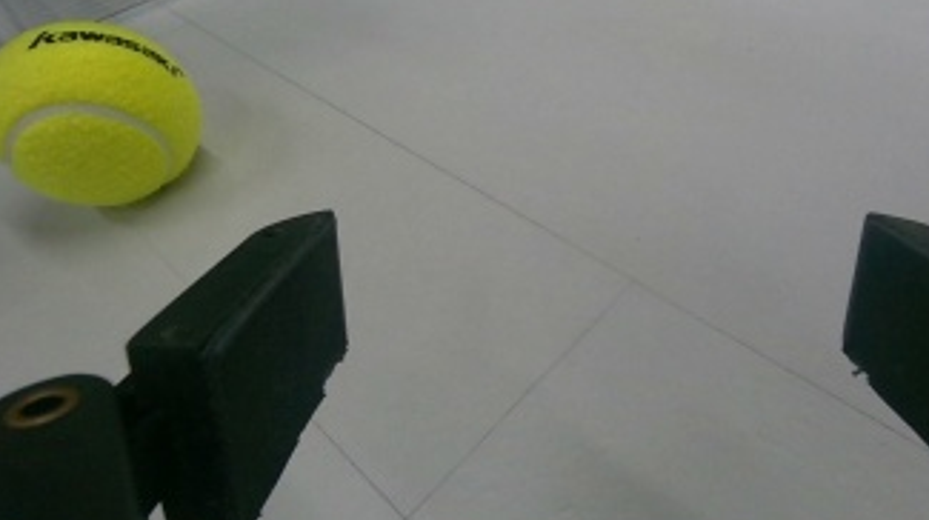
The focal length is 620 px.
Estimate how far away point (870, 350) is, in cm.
9.1
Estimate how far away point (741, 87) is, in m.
0.264
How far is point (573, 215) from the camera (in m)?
0.219
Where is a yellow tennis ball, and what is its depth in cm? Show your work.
Location: (84, 92)
Edges: (88, 21), (88, 204)
Span in the image = 204 - 21 = 183 px
True span ~ 6.4 cm
Depth = focal length * true span / span in the image = 620 * 6.4 / 183 = 21.7 cm
